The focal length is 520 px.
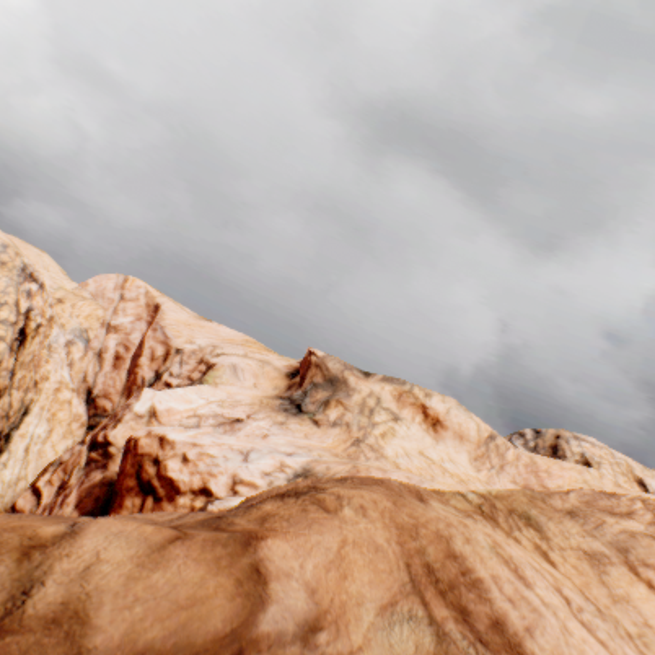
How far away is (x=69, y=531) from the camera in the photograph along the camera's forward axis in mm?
5419

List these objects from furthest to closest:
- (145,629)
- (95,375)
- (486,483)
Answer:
(95,375)
(486,483)
(145,629)

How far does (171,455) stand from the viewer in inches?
1046

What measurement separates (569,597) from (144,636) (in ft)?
18.7

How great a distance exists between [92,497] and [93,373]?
1814 centimetres

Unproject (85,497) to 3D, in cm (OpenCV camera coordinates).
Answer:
(-1317, 917, 3015)

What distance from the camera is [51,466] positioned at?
34.5 metres

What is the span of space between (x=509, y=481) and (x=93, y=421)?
32.0 meters

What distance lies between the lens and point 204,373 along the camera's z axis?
40.0 metres

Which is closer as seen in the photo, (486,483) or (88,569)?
(88,569)

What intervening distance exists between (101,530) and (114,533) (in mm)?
182

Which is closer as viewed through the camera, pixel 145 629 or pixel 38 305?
pixel 145 629

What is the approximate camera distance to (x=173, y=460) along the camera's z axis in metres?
26.5

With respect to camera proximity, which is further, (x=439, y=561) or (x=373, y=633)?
(x=439, y=561)

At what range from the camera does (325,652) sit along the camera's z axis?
4.76m

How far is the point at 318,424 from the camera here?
1389 inches

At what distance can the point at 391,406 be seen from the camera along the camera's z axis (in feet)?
128

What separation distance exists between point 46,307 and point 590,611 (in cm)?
3815

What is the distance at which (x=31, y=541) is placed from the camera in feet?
17.0

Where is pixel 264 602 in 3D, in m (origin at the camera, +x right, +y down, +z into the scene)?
(-0.53, 2.33, 4.77)

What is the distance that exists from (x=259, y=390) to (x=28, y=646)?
36694 millimetres

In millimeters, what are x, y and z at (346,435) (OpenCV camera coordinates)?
(1253, 6749, 33903)

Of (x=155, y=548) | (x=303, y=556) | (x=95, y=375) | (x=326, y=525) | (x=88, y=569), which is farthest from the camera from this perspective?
(x=95, y=375)
